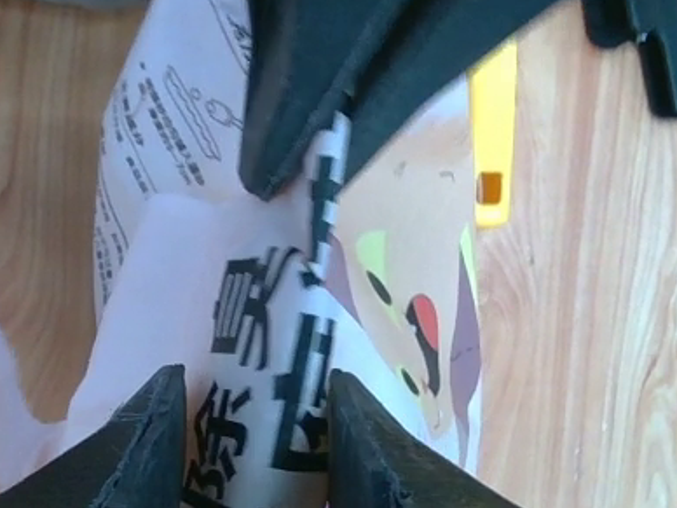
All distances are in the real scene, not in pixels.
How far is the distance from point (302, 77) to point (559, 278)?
0.742 ft

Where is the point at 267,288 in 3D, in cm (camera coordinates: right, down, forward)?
(-1.3, 0.6, 13.3)

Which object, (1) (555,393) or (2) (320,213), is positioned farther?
(1) (555,393)

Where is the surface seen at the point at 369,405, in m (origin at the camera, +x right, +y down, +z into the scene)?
(0.005, 0.025, 0.122)

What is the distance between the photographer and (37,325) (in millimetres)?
268

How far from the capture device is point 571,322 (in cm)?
31.9

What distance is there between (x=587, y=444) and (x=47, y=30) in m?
0.269

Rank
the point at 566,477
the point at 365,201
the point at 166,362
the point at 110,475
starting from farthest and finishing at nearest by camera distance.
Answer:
the point at 566,477 → the point at 365,201 → the point at 166,362 → the point at 110,475

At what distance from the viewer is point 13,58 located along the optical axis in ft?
0.915

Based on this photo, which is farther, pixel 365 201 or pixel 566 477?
pixel 566 477

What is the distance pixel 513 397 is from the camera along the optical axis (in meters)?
0.309

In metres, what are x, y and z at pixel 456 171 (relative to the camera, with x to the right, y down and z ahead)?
(0.031, -0.022, 0.212)

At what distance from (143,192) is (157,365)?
0.043 meters

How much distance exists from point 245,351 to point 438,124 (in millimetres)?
103

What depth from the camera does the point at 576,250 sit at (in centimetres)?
32.4

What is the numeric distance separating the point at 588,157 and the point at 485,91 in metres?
0.069

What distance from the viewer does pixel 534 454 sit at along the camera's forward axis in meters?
0.308

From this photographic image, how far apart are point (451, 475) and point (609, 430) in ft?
0.808

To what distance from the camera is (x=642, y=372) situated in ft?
1.063

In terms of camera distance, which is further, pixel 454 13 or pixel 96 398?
pixel 96 398

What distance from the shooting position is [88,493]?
82 mm

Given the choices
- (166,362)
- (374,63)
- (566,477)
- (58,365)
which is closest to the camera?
(374,63)

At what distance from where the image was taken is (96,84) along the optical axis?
285 millimetres
